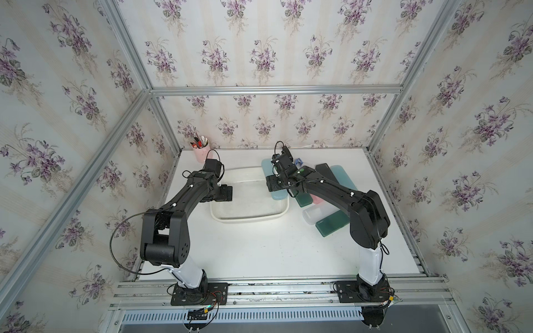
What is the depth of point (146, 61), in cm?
86.6
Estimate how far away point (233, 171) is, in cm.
103.2
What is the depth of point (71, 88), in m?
0.60
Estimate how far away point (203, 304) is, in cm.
71.9
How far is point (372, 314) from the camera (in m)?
0.72
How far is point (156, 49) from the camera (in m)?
0.84
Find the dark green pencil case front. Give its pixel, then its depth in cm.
(327, 226), 90.9 cm
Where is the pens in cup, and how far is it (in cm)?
(196, 143), 109.6 cm
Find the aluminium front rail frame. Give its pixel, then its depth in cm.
(309, 300), 73.9 cm
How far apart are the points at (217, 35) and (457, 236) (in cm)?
118.8
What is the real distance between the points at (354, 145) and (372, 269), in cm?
84.3
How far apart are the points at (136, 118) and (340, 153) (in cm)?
106.1
